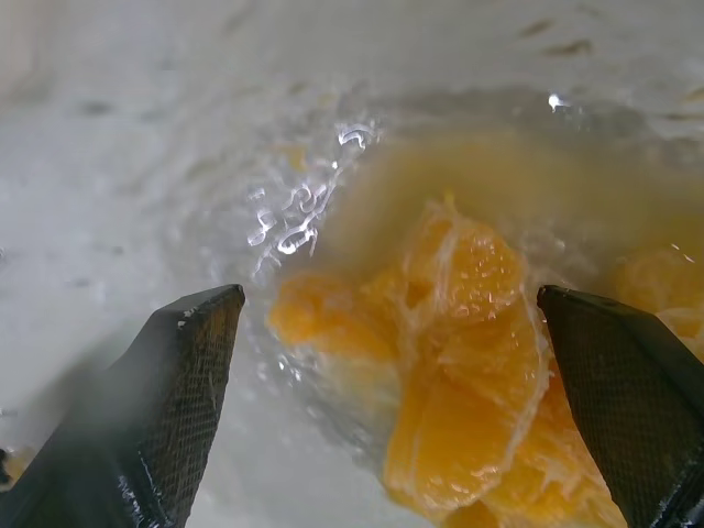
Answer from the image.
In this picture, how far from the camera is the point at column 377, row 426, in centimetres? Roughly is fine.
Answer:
12cm
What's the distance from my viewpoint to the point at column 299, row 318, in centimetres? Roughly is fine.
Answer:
10cm
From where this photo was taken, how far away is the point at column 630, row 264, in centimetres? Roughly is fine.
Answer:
9cm
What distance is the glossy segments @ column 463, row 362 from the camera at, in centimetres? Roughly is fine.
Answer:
9cm
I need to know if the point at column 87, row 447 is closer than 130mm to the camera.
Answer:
Yes
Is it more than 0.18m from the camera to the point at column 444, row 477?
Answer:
No
